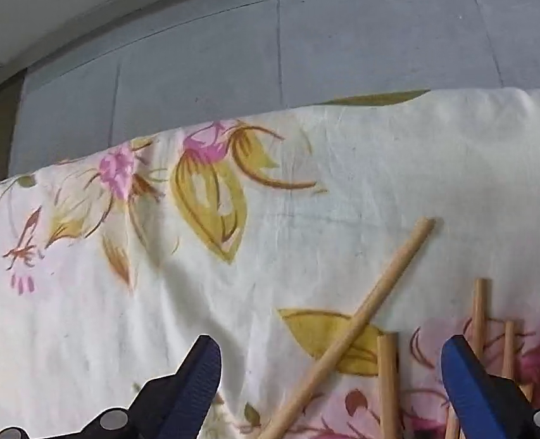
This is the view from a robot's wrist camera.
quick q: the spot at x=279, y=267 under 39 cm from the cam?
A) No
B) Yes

B)

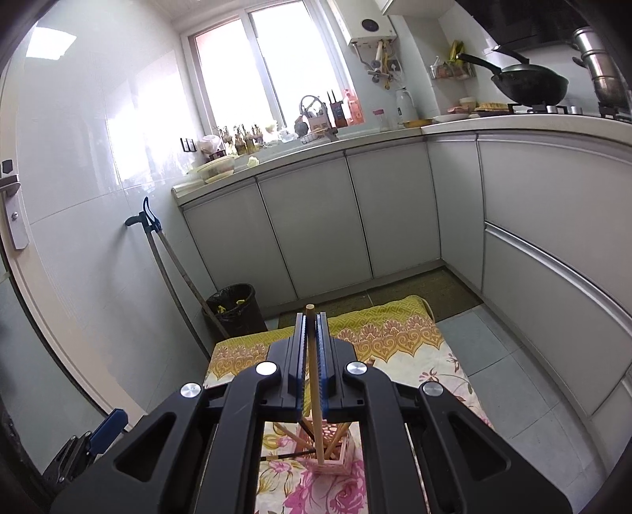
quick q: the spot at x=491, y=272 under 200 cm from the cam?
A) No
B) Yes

B)

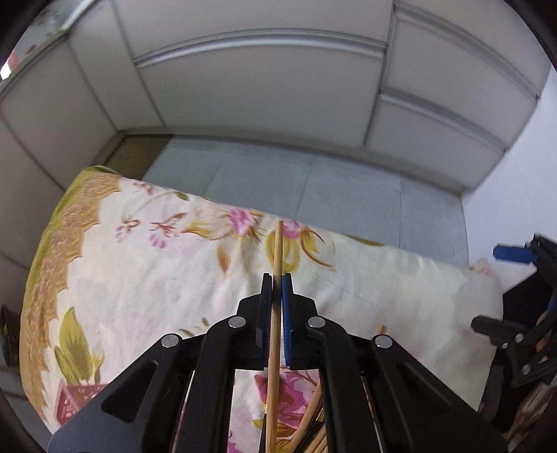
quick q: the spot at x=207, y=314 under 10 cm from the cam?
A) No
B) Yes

A)

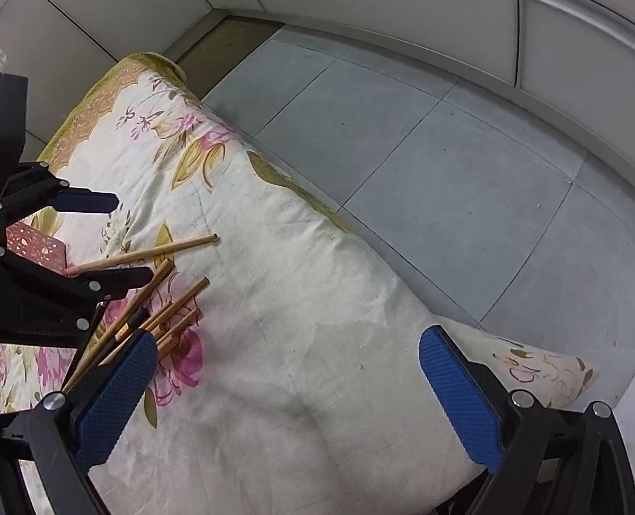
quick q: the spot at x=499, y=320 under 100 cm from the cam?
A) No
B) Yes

B)

